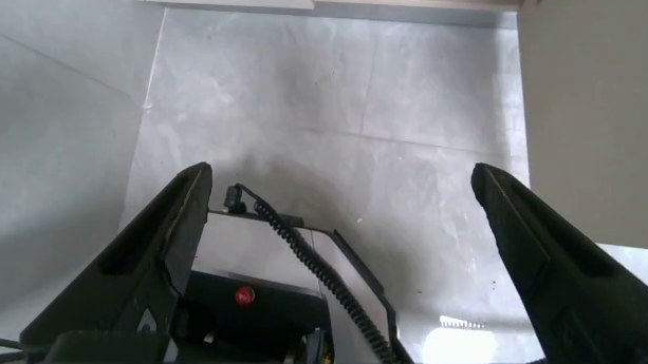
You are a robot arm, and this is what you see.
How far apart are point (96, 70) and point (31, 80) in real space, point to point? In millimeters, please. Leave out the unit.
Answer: 135
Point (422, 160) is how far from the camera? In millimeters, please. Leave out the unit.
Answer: 743
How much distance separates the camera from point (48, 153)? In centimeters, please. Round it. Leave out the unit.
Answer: 65
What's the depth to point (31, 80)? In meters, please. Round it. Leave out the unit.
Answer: 0.60
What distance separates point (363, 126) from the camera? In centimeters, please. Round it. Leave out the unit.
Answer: 77
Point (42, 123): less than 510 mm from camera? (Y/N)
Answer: N
